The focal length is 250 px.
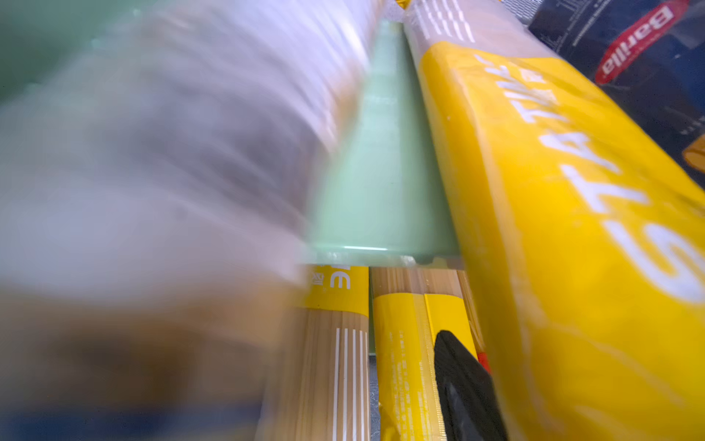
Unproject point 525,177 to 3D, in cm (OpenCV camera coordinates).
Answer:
(4.6, -0.9, 6.6)

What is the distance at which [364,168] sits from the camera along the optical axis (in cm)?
10.2

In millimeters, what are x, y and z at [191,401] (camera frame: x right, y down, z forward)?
(-39, 43, 60)

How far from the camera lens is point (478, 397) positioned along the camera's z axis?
2.58 inches

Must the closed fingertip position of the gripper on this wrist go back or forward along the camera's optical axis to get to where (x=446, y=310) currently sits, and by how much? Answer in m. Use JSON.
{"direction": "forward", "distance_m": 0.098}

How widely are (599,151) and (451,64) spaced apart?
0.204 feet

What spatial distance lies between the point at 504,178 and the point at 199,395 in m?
0.095

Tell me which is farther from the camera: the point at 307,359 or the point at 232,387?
the point at 307,359

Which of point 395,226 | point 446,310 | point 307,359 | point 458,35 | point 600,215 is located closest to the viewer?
point 600,215

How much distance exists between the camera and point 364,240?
0.281 feet

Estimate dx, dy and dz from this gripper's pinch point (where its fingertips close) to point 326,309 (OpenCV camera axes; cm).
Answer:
(-1.8, 1.4, 8.0)

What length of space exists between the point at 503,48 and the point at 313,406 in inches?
8.31

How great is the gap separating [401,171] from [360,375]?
0.421 feet

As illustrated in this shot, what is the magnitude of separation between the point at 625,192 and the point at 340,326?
0.507 ft

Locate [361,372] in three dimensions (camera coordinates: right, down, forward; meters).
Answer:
(0.006, 0.098, 0.160)

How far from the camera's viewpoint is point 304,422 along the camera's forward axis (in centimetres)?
13.8

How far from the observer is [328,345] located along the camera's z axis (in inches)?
6.37

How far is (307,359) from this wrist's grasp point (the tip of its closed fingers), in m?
0.076

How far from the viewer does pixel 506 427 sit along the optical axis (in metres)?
0.054

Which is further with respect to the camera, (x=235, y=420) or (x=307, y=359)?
(x=307, y=359)

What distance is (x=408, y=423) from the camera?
0.149 metres

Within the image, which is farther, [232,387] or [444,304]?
[444,304]

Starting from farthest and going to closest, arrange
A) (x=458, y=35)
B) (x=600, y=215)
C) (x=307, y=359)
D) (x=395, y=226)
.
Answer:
(x=307, y=359)
(x=458, y=35)
(x=395, y=226)
(x=600, y=215)

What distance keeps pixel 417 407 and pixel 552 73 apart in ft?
0.613

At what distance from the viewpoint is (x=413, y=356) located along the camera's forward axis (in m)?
0.168

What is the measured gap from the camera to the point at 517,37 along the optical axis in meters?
0.140

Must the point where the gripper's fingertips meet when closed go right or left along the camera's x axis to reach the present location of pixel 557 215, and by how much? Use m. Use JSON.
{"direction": "right", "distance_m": 0.048}
